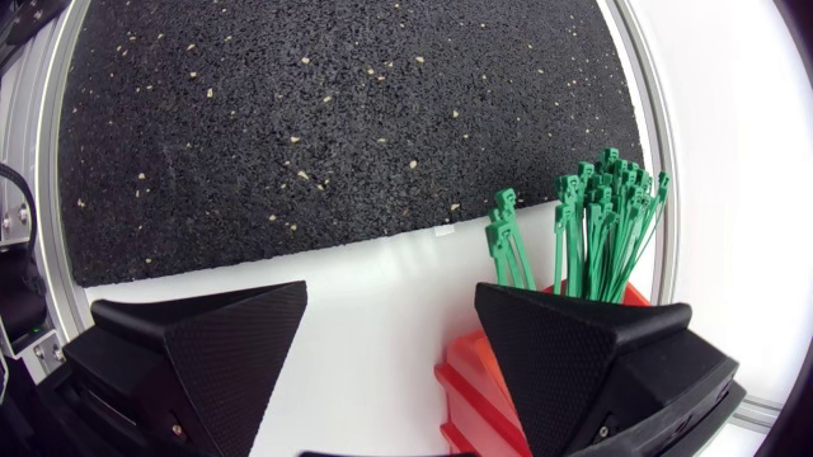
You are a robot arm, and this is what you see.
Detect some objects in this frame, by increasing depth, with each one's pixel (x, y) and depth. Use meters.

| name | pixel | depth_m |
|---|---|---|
| green cable tie | [563, 212] | 0.126 |
| black speckled rubber mat | [194, 133] | 0.131 |
| red plastic bin | [482, 420] | 0.131 |

